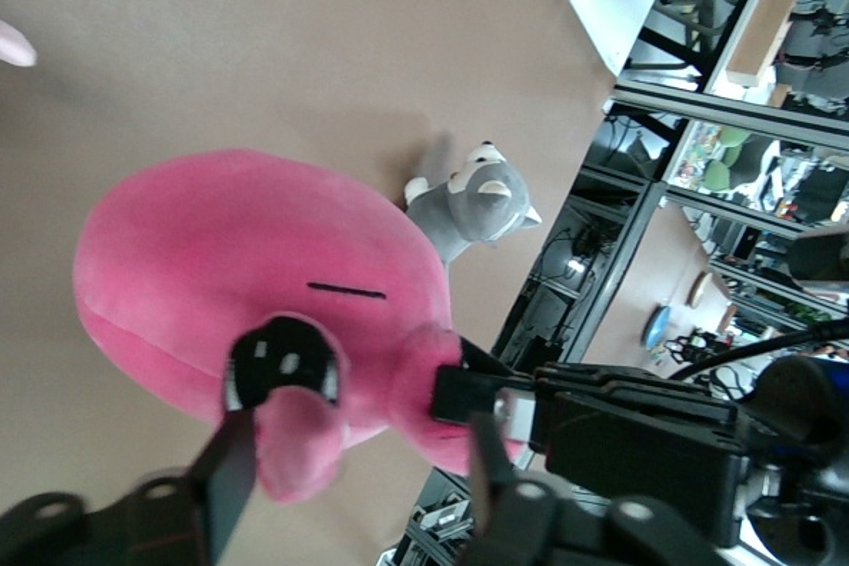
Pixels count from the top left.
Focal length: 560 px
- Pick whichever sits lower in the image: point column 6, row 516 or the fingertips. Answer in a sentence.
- In the image, point column 6, row 516 appears lower than the fingertips.
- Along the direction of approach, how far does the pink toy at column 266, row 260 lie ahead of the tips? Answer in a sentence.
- In the gripper's forward direction, the gap from the tips to the pink toy at column 266, row 260 measures 90 millimetres.
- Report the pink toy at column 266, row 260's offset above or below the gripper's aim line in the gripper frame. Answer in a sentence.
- For the arm to point straight at the pink toy at column 266, row 260, its up/down shift in gripper coordinates is 49 millimetres up.
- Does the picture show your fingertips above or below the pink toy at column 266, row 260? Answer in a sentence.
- In the picture, the fingertips are below the pink toy at column 266, row 260.
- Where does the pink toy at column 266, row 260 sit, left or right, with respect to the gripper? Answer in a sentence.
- The lateral correction needed for the pink toy at column 266, row 260 is to the left.
